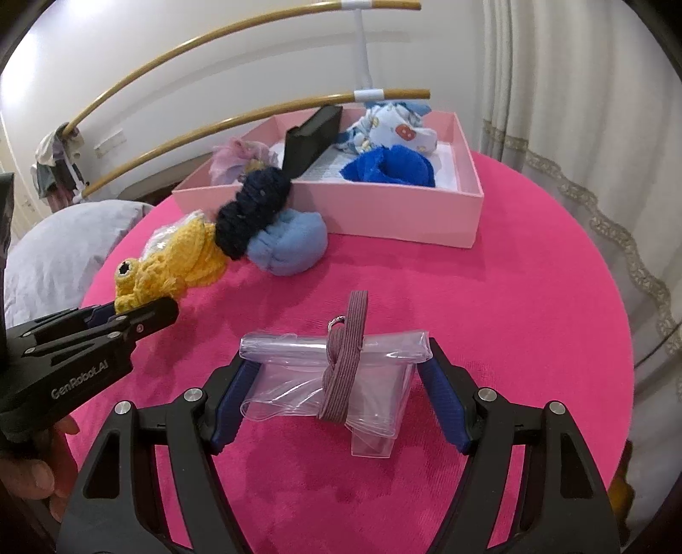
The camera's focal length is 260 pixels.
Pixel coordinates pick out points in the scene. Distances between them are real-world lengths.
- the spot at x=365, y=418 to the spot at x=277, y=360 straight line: 4.1 cm
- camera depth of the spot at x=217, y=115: 117.6 cm
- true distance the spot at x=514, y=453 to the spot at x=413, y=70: 158.6 cm
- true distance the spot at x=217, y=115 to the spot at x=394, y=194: 150.1 cm
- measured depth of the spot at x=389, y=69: 107.7 cm
